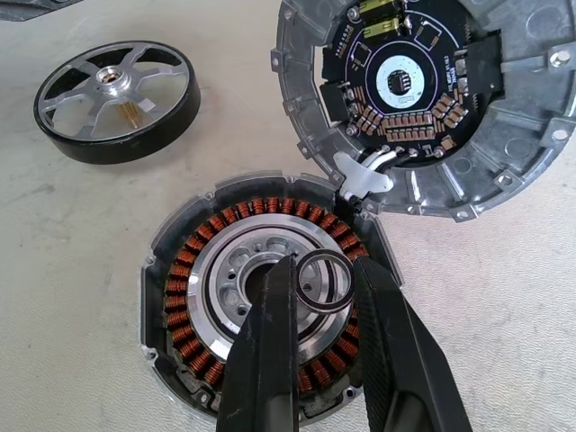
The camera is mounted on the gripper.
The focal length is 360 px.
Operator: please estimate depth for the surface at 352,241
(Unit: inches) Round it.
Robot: Approximately 5 in
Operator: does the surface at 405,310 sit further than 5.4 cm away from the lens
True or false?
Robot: True
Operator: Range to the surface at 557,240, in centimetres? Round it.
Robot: Approximately 15 cm
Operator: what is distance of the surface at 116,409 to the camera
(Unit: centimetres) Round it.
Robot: Approximately 13 cm
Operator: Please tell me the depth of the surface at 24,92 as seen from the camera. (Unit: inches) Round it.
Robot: Approximately 9 in
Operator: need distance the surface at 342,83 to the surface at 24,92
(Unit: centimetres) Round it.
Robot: Approximately 22 cm
